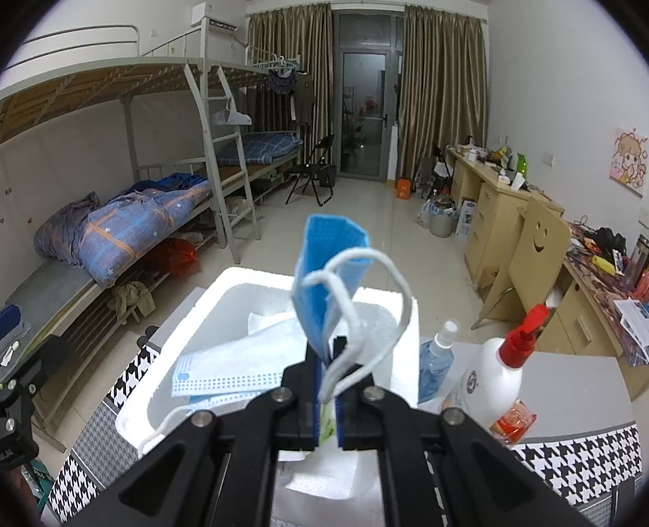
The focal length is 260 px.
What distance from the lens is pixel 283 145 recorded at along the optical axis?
115.62 inches

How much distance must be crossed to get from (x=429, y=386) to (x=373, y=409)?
0.781ft

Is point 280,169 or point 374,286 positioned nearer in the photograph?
point 374,286

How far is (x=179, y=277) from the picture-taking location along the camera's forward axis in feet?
5.518

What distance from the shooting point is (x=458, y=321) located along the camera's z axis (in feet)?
4.567

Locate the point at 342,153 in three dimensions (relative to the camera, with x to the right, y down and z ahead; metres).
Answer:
(0.259, -1.611, 3.553)

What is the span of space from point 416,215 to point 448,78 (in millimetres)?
1977

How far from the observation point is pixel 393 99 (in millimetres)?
2913

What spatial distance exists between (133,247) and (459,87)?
12.127 ft

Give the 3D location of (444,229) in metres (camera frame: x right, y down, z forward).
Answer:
(1.098, -0.319, 2.190)

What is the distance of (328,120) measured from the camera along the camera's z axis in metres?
3.188

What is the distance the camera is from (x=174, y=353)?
15.1cm

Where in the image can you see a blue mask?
(325,279)

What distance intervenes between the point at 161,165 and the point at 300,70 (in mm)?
2201

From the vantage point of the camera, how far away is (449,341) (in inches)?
8.91

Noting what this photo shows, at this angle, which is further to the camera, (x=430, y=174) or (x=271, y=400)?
(x=430, y=174)

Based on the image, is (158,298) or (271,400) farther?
(158,298)

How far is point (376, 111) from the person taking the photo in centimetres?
309.7
